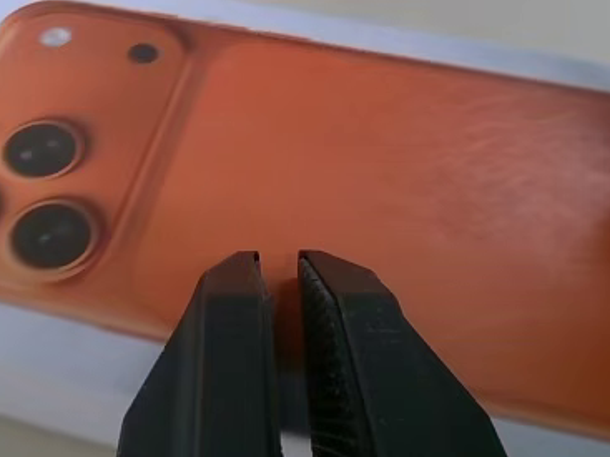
* **shallower of the surface at [516, 118] and the surface at [142, 285]:** the surface at [142, 285]
* **larger camera distance the surface at [73, 171] or the surface at [278, 431]:** the surface at [73, 171]
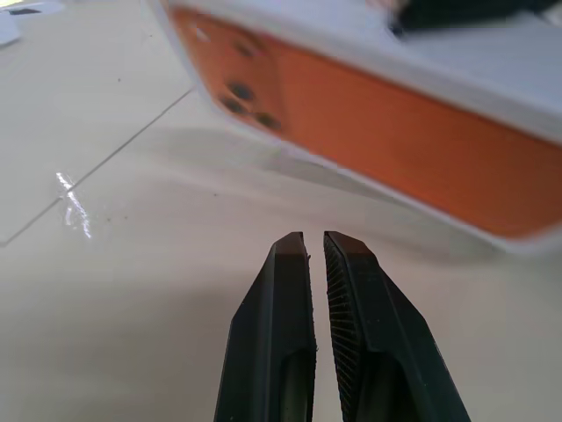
* **shallower of the surface at [129, 139] and the surface at [290, 323]:** the surface at [290, 323]
* **larger camera distance the surface at [416, 343] or the surface at [248, 97]:** the surface at [248, 97]
